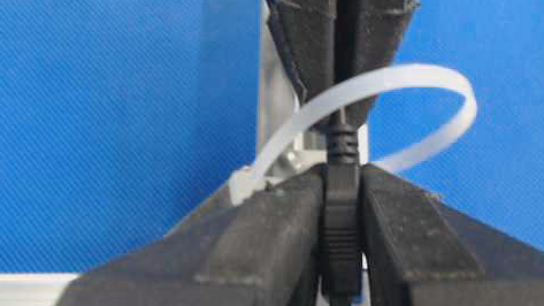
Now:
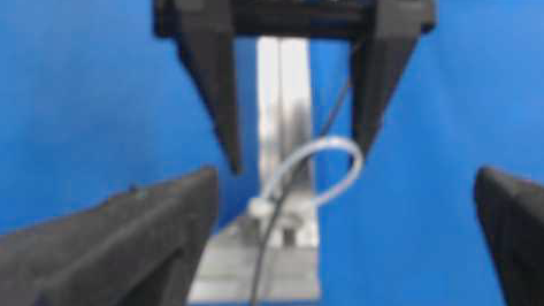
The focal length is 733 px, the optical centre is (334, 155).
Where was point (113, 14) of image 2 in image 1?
out of view
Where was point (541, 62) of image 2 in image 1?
out of view
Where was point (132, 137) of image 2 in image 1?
[31, 3]
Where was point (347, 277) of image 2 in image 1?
hidden
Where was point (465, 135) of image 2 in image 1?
out of view
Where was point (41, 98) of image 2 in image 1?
out of view
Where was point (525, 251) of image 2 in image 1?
on the gripper
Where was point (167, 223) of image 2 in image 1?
on the gripper
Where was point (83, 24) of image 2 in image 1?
out of view
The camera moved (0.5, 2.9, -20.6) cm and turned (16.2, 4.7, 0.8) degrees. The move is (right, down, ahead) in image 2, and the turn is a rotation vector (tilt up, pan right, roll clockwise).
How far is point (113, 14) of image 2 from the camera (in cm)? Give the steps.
In image 1: out of view, so can't triangulate
Depth by eye ≈ 49.2 cm
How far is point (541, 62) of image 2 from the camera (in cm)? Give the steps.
In image 1: out of view, so can't triangulate
Depth by eye ≈ 51.9 cm
